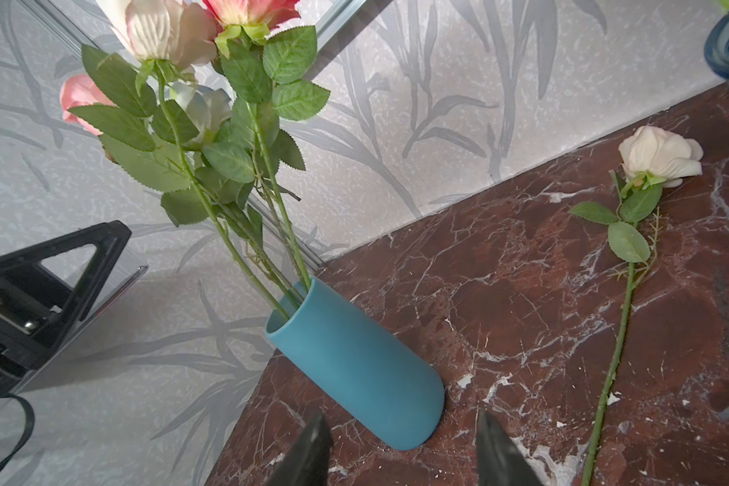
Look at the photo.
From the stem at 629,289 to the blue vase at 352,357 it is 29.2 centimeters.
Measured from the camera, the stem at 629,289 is 34.6 centimeters away.
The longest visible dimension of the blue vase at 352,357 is 21.8 centimeters.
